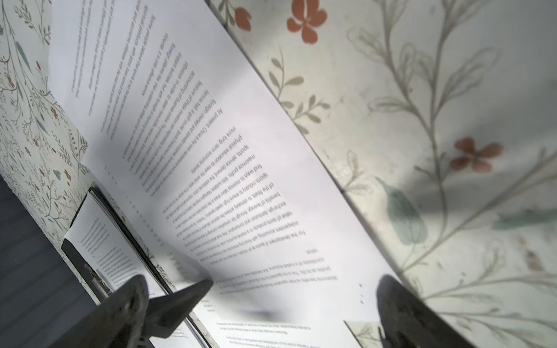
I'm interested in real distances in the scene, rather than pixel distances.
Let me check the distance from pixel (526, 142) to pixel (36, 18). Round it.
=> Approximately 13 in.
Estimate depth: pixel (93, 190). Round it.
=> Around 11 in.
Next, the distance between pixel (93, 190) and pixel (527, 53). Round it.
=> About 15 in, straight-line.
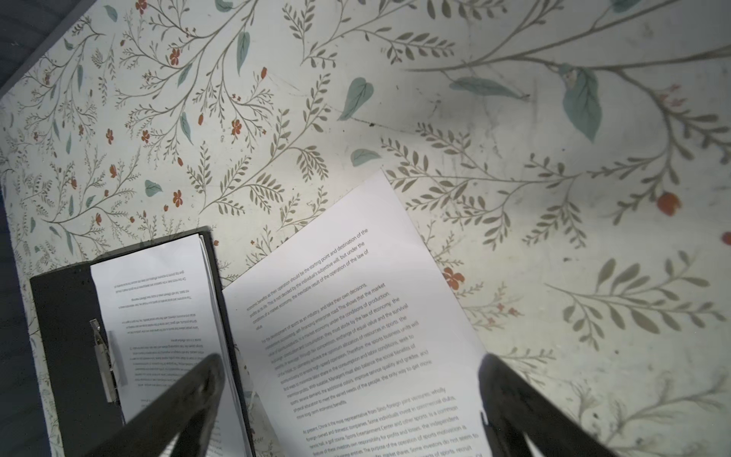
Let me check the distance from pixel (273, 290) to pixel (182, 367). Round it.
=> Approximately 6 in.
Estimate depth: pixel (500, 139). Round it.
=> Around 6 in.
Next, the distance between pixel (322, 50) and pixel (393, 207). Round it.
=> About 5 in, straight-line.
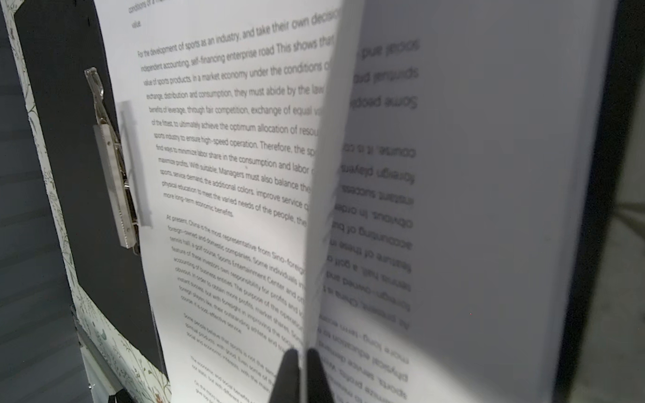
Let me check the distance from pixel (506, 381) to pixel (188, 157). Round it.
=> Approximately 6 in.
Estimate depth: pixel (108, 176). Round it.
=> Around 7 in.
Next, the distance between pixel (429, 393) and pixel (108, 176). Round it.
=> About 7 in, straight-line.
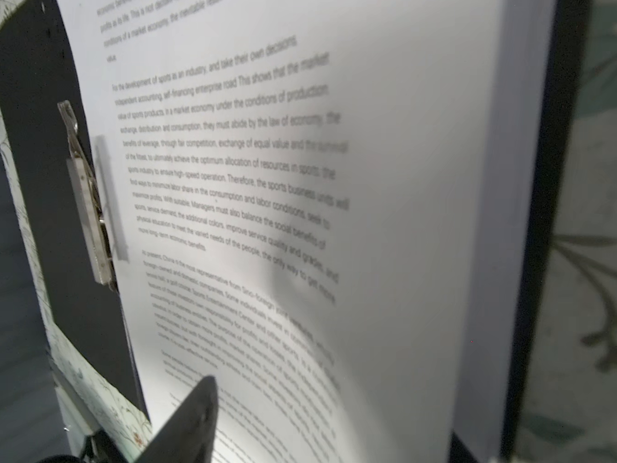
Let me check the distance from pixel (611, 205) to pixel (65, 244). Round it.
=> Approximately 15 in.
Estimate depth: pixel (65, 244). Round it.
=> Around 12 in.
Next, the distance between pixel (3, 133) and pixel (333, 220). Round it.
=> About 18 in, straight-line.
